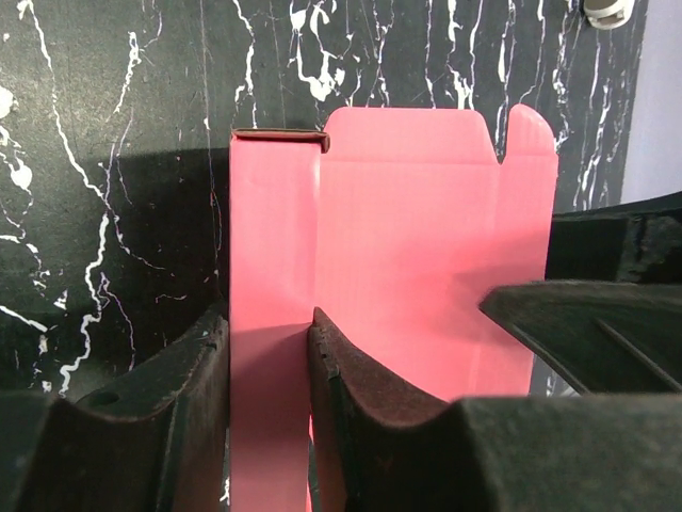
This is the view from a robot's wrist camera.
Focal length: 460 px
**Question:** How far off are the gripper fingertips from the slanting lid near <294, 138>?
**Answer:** 2.2 inches

